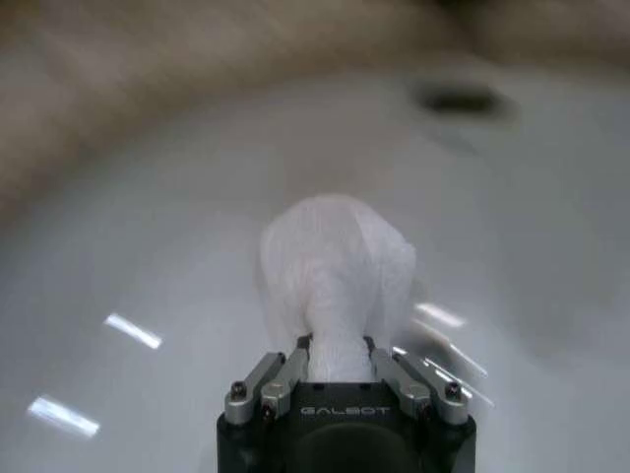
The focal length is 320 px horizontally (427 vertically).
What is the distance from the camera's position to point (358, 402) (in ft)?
0.420

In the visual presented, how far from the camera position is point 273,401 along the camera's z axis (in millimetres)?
120

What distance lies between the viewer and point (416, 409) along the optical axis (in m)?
0.119
